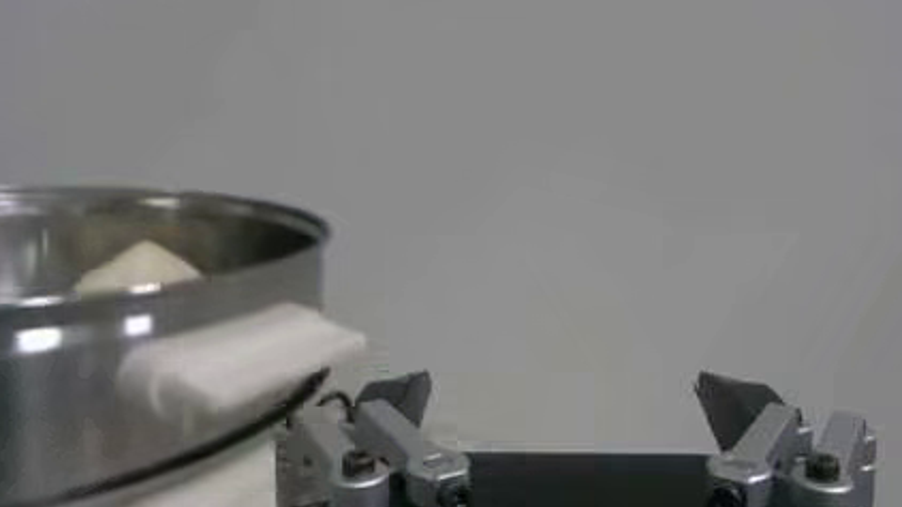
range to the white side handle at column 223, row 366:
244 mm.
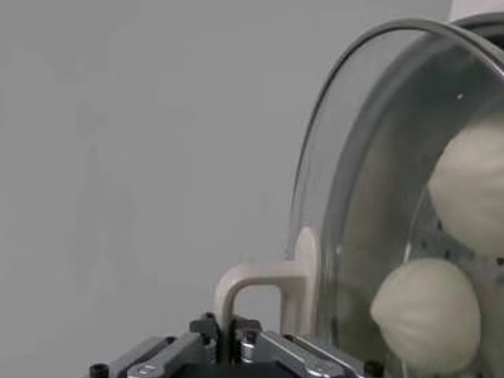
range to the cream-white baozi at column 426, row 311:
256 mm.
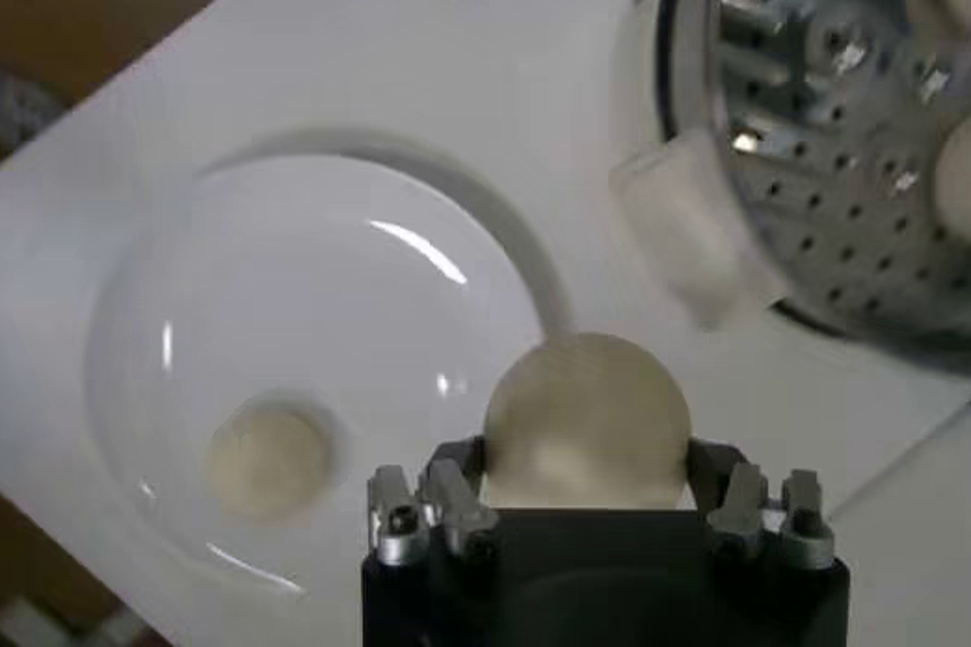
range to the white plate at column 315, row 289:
444 mm.
